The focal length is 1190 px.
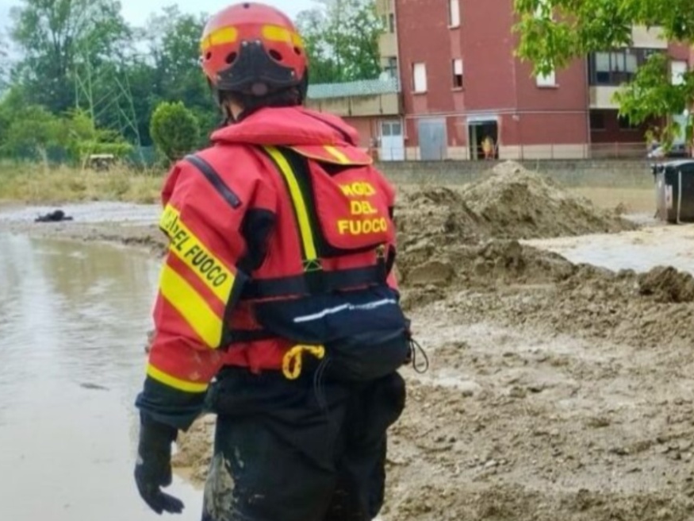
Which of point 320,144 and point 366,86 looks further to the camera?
point 366,86

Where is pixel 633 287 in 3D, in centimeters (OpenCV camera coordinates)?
(245, 23, 1016)

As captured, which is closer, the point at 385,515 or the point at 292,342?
the point at 292,342

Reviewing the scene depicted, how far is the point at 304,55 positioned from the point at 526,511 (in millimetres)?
2567

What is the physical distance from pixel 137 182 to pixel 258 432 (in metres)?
39.5

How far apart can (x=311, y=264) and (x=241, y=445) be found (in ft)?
1.54

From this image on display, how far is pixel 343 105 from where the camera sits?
53.1 meters

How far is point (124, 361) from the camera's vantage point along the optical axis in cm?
1041

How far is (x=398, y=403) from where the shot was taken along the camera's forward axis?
3.08m

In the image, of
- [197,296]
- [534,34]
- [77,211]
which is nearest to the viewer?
[197,296]

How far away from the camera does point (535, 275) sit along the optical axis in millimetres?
12056

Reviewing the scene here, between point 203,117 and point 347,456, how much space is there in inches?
2377

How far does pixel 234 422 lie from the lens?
288 centimetres

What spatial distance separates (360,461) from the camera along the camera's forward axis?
3.05m

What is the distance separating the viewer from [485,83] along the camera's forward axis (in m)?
46.0

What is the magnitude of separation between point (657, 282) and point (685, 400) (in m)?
3.32

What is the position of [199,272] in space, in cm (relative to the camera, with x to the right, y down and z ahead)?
(-33, 3, 269)

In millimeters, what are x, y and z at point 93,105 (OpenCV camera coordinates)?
(-16416, -10029, 76873)

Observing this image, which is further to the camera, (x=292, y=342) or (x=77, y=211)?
(x=77, y=211)

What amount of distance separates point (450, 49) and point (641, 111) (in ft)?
125

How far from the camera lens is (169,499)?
2.90m

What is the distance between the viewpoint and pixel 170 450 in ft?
9.16

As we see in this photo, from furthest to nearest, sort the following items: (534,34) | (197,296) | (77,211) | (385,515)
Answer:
(77,211), (534,34), (385,515), (197,296)
